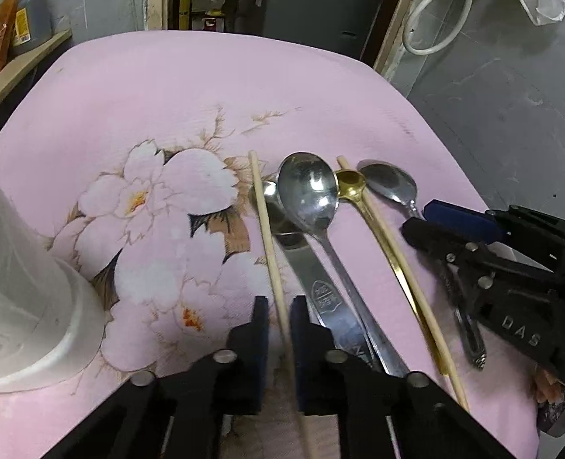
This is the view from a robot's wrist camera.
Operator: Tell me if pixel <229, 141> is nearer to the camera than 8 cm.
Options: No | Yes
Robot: No
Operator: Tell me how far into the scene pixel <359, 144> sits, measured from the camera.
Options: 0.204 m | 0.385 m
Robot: 0.204 m
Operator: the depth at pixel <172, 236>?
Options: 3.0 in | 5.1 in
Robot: 5.1 in
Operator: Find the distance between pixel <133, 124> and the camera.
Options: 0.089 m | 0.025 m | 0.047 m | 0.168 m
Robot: 0.168 m
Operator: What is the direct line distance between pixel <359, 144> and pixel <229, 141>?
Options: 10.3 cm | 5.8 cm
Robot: 10.3 cm
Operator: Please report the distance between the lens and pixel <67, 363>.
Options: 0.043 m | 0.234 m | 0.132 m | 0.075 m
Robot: 0.075 m
